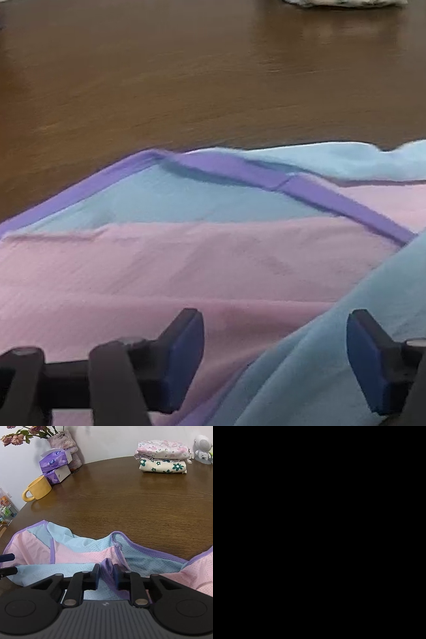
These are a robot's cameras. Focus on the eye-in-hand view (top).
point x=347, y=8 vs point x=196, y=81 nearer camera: Point x=196, y=81.
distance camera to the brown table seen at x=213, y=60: 39.5 cm.
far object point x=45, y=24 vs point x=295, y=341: Point x=45, y=24.
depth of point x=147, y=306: 20.4 cm.
